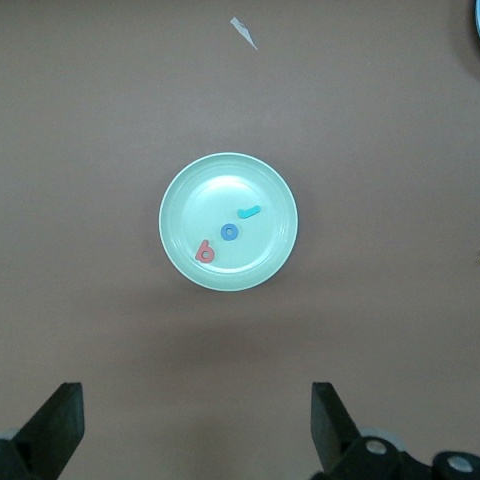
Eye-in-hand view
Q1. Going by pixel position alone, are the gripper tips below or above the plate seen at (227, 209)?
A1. below

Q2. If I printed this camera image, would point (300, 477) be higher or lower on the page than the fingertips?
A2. lower

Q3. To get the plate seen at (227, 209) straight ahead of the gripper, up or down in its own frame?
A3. up

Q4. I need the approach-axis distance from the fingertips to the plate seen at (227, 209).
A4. 414 mm

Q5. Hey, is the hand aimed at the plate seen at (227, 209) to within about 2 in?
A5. nope

